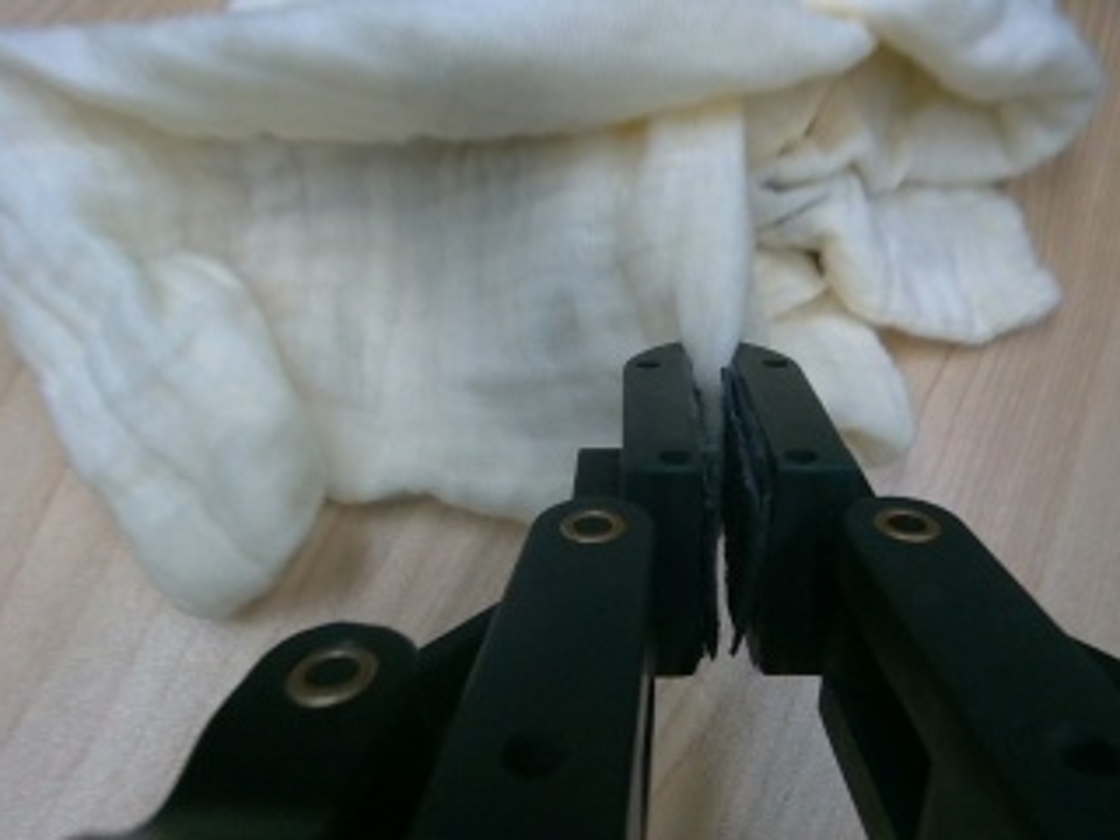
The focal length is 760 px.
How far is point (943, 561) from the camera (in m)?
0.068
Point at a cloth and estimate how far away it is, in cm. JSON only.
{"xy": [435, 334], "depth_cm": 11.7}
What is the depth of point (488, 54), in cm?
9.9
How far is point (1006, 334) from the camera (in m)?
0.143
